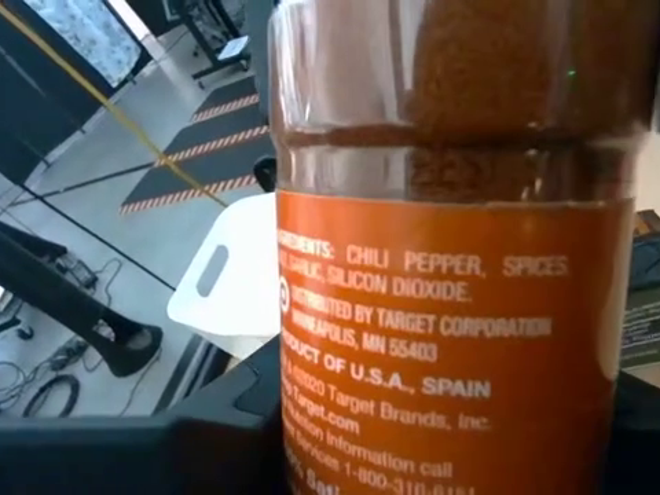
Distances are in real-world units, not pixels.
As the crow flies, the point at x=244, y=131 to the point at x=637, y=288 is 3.1m.
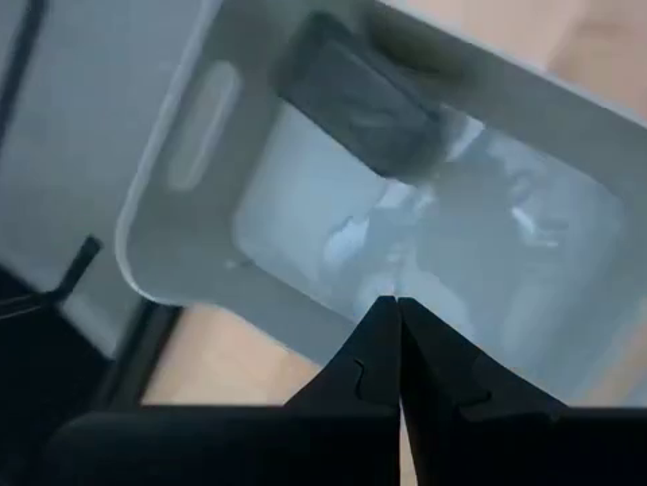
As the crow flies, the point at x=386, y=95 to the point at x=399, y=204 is 0.1m.
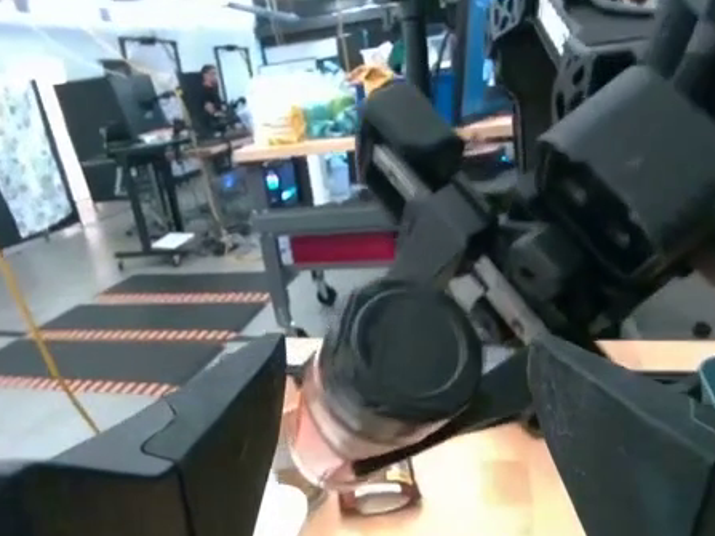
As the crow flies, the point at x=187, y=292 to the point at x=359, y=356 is 3.6m.
